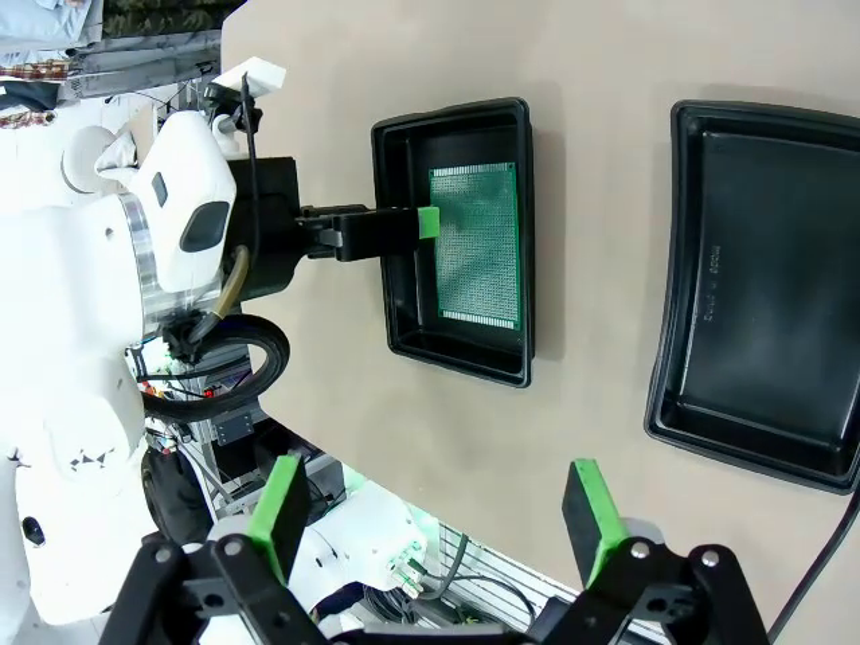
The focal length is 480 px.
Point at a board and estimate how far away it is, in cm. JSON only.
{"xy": [477, 242], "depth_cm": 35.1}
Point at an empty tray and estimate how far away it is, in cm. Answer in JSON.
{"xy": [766, 297], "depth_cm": 22.0}
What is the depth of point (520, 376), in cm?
32.6
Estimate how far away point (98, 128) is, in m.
1.366
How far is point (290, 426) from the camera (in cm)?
66.4
